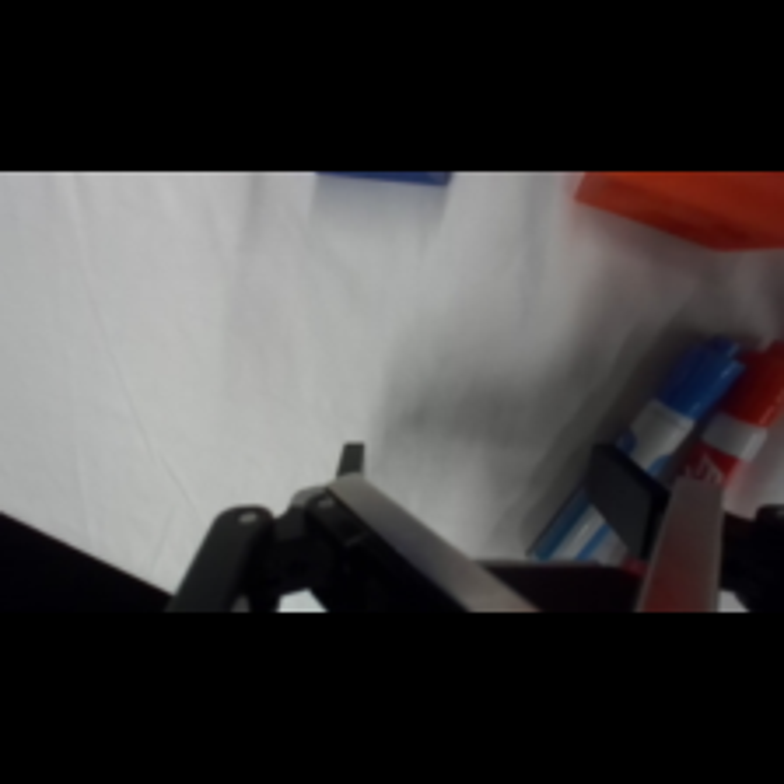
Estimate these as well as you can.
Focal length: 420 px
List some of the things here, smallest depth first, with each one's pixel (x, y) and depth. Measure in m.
- orange box: [726, 211], 0.108 m
- blue marker: [708, 369], 0.146 m
- red marker: [740, 428], 0.148 m

